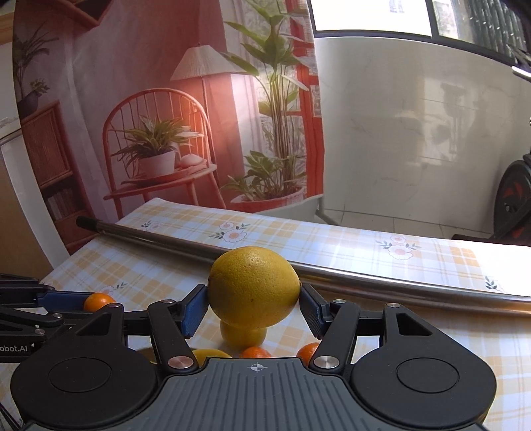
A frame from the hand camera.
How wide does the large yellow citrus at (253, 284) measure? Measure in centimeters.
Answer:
5.0
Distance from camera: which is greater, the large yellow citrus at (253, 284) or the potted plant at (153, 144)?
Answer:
potted plant
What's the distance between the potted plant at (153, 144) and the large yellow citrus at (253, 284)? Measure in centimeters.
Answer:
85.7
